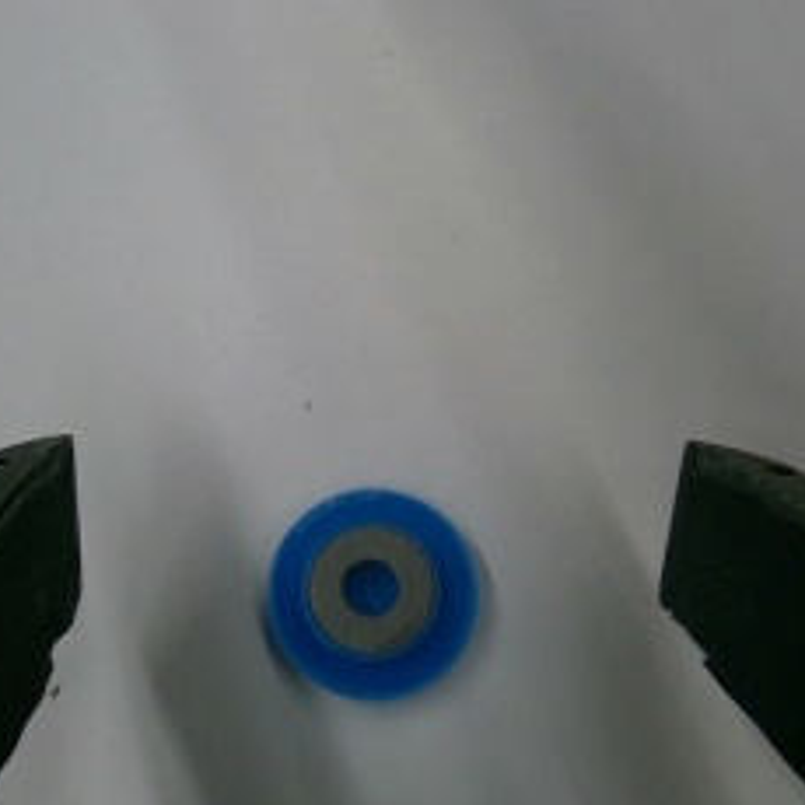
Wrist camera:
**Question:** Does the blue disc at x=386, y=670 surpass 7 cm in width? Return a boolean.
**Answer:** false

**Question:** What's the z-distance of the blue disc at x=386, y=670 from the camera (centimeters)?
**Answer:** Around 10.8 cm.

